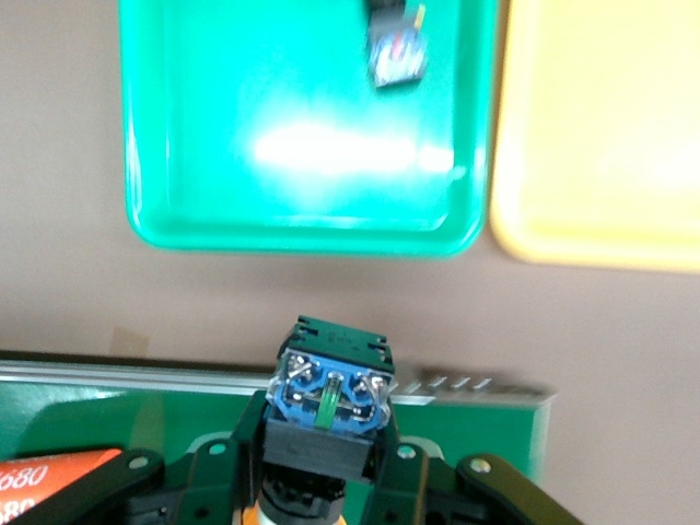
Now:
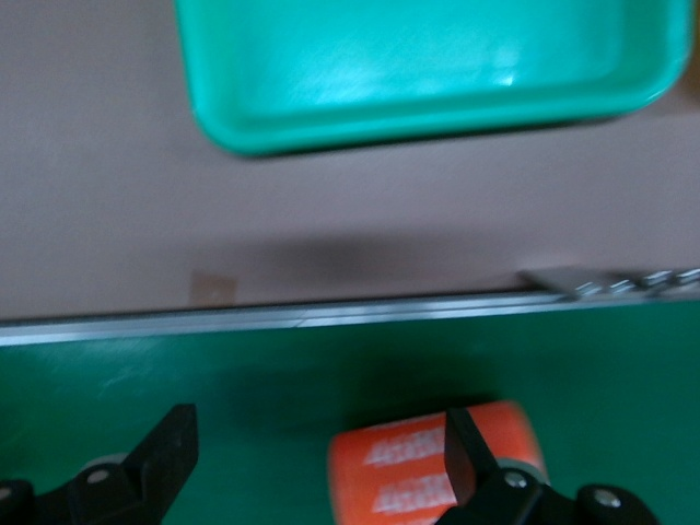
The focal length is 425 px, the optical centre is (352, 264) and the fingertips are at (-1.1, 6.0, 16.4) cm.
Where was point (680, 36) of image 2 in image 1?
[478, 211]
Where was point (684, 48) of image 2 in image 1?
[479, 220]
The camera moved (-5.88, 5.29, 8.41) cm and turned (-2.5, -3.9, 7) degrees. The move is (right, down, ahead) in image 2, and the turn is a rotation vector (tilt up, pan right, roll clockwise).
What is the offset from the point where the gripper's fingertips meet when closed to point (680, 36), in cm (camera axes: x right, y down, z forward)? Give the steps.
In image 1: (478, 211)
Lens distortion: small
With the camera's turn undone = (478, 211) rotated by (2.5, 3.9, -7) degrees = (502, 173)
Parallax in x = 502 - 680 = -178 px
Pixels from centre = 502 - 352 = 150 px
Depth = (focal length * move right - pixels from centre * move ahead) / parallax = (425 * (-5.88) - 150 * 8.41) / (-178) = (-2499 - 1261.5) / (-178) = -3760.5 / (-178) = 21.1 cm
Right of the camera = (x - centre x) * depth / focal length = (680 - 352) * 21.1 / 425 = 16.3 cm
Down from the camera = (y - centre y) * depth / focal length = (36 - 264) * 21.1 / 425 = -11.3 cm
From the fingertips = (right, down, depth) - fingertips = (16.3, -11.3, 21.1) - (-1.1, 6.0, 16.4) = (17.4, -17.3, 4.7) cm
Between the fingers? no
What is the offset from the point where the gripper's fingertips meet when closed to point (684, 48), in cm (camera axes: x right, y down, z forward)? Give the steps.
In image 1: (479, 220)
Lens distortion: small
With the camera's turn undone = (479, 220) rotated by (2.5, 3.9, -7) degrees = (504, 183)
Parallax in x = 504 - 684 = -180 px
Pixels from centre = 504 - 352 = 152 px
Depth = (focal length * move right - pixels from centre * move ahead) / parallax = (425 * (-5.88) - 152 * 8.41) / (-180) = (-2499 - 1278.32) / (-180) = -3777.32 / (-180) = 21.0 cm
Right of the camera ~ 16.5 cm
Down from the camera ~ -10.8 cm
From the fingertips = (right, down, depth) - fingertips = (16.5, -10.8, 21.0) - (-1.1, 6.0, 16.4) = (17.6, -16.8, 4.6) cm
Between the fingers? no
